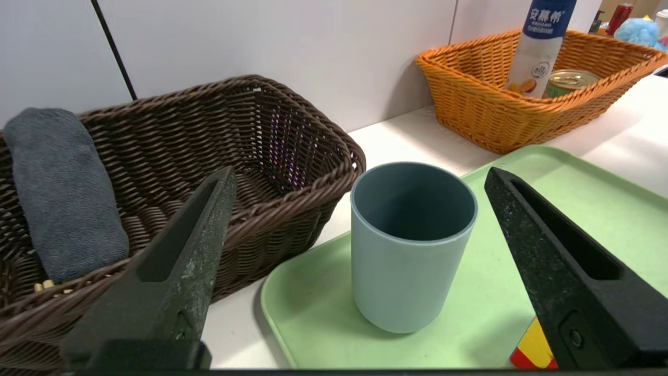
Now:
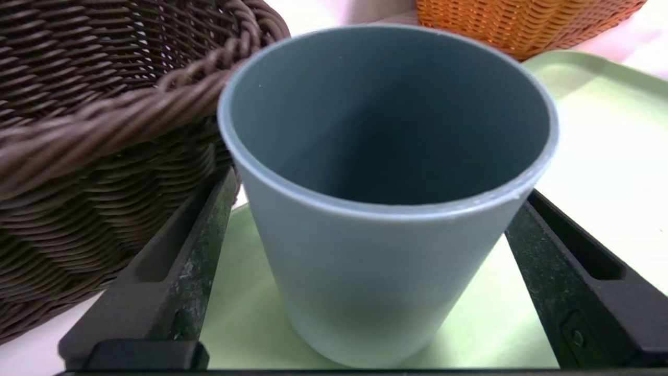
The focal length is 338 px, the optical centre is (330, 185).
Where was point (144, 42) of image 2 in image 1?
[258, 137]
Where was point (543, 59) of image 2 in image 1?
[524, 151]
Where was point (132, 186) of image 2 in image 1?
[289, 230]
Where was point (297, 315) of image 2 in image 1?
[369, 298]
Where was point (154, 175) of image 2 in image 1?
[299, 225]
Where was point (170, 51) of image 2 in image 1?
[276, 144]
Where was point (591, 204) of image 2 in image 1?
hidden
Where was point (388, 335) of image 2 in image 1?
[414, 306]
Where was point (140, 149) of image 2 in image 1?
[303, 214]
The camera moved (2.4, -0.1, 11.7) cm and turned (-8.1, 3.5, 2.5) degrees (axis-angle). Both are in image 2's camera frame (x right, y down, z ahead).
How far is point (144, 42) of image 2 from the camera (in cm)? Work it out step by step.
Match in image 1: (258, 137)
Lens distortion: small
With the camera's turn undone = (258, 137) rotated by (8.1, -3.5, -2.5) degrees = (230, 90)
Parallax in x = 230 - 144 = 86 px
Pixels from centre = 230 - 330 = -100 px
Depth = (focal length * move right - pixels from centre * move ahead) / parallax = (338 * 2.4 - (-100) * 11.7) / 86 = (811.2 - (-1170)) / 86 = 1981.2 / 86 = 23.0 cm
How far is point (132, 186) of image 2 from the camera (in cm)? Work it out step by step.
Match in image 1: (289, 230)
Lens distortion: small
With the camera's turn undone = (289, 230) rotated by (8.1, -3.5, -2.5) degrees = (269, 184)
Parallax in x = 269 - 132 = 137 px
Pixels from centre = 269 - 330 = -61 px
Depth = (focal length * move right - pixels from centre * move ahead) / parallax = (338 * 2.4 - (-61) * 11.7) / 137 = (811.2 - (-713.7)) / 137 = 1524.9 / 137 = 11.1 cm
